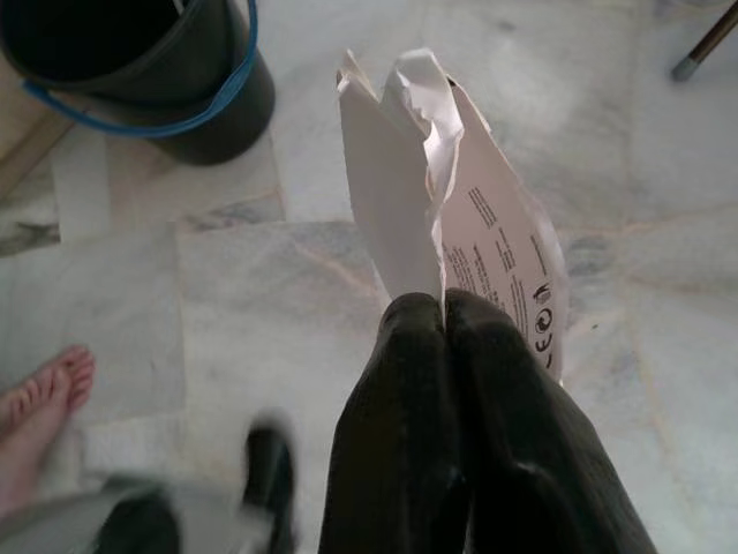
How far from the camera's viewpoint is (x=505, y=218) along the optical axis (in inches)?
5.03

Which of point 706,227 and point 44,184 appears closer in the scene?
point 706,227

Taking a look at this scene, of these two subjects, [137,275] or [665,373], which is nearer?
[665,373]

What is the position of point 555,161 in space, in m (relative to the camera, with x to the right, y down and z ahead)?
(0.276, -0.163, 0.692)

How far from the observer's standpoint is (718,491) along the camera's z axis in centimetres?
57.1

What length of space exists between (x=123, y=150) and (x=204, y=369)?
44.0 centimetres

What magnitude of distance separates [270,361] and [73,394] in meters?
0.332

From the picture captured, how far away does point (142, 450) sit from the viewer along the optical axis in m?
0.723

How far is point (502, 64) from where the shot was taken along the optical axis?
28.92 inches

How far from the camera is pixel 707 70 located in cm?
68.5

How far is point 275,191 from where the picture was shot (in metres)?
0.765

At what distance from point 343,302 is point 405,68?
60.0 centimetres

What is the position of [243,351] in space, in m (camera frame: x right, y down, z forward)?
(-0.191, 0.122, 0.718)

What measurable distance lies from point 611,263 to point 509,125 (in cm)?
25.4

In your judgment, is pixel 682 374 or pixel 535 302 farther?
pixel 682 374

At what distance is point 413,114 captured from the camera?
110 millimetres

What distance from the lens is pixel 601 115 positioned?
27.37 inches

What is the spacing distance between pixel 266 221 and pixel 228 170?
122 millimetres

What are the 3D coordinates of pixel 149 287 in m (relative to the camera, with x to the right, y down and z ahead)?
(-0.366, 0.027, 0.783)

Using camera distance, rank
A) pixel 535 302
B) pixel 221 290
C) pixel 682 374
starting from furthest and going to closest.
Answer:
1. pixel 221 290
2. pixel 682 374
3. pixel 535 302

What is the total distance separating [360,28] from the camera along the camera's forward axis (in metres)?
0.793

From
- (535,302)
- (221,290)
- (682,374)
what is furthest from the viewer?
(221,290)

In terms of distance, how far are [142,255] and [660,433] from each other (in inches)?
32.30
